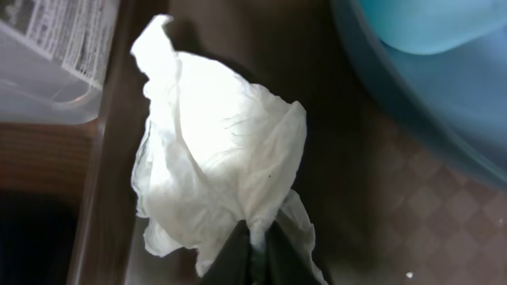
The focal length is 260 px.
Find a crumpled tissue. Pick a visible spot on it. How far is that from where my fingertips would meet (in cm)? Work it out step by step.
Where the fingertips would meet: pixel (252, 234), depth ≈ 9.5 cm
Crumpled tissue: pixel (214, 150), depth ≈ 10.1 cm
Forward = object depth - fingertip depth = 10.1 - 9.5 = 0.6 cm
Right of the fingertips ≈ -1.5 cm
Down from the fingertips ≈ -3.1 cm
Distance = √(forward² + right² + down²) = √(0.6² + (-1.5)² + (-3.1)²) = 3.5 cm
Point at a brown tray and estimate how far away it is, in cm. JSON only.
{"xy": [364, 206], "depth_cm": 11.4}
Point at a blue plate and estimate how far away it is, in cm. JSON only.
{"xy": [444, 103], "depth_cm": 12.0}
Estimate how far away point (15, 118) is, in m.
0.11
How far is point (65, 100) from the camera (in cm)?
9.3
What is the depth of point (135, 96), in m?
0.11
